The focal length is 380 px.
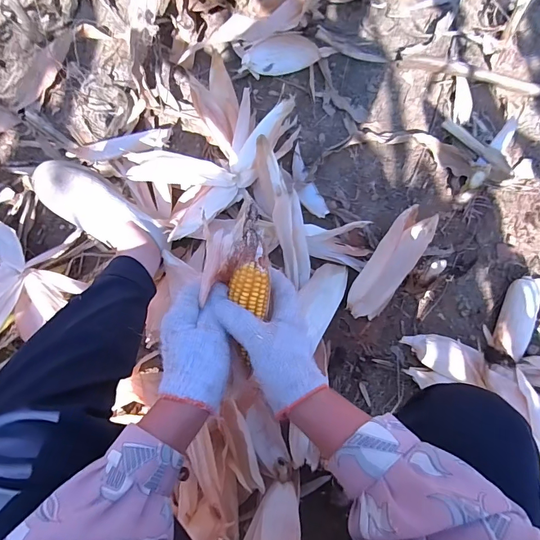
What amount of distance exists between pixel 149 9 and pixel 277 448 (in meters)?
0.886

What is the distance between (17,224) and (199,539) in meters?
0.682

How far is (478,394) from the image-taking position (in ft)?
1.310

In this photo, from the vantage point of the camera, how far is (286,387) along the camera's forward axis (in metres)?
0.352

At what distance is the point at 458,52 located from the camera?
0.864 metres

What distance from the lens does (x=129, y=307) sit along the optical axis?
538mm

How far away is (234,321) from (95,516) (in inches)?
7.30

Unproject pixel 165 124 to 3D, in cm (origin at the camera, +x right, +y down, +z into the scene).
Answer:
(-24.5, -34.2, 89.7)

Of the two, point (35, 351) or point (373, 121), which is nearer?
point (35, 351)

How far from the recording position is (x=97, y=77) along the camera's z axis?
0.906 meters

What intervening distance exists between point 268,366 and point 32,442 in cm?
21.8

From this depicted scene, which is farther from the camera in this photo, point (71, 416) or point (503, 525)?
point (71, 416)

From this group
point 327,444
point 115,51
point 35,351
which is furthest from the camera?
point 115,51

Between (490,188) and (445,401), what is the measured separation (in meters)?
0.542

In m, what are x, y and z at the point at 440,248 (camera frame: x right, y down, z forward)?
(0.328, -0.041, 0.735)

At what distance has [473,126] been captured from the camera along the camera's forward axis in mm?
806

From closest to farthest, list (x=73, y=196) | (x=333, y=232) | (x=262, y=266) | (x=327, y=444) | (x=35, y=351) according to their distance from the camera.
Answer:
1. (x=327, y=444)
2. (x=262, y=266)
3. (x=35, y=351)
4. (x=73, y=196)
5. (x=333, y=232)

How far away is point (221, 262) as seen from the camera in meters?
0.369

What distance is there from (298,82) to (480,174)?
17.36 inches

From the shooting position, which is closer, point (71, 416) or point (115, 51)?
point (71, 416)

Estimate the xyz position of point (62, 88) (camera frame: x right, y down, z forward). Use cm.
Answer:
(-48.1, -42.2, 88.7)

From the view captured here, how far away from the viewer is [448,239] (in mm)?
764

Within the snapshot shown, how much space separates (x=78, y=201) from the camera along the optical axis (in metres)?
0.589
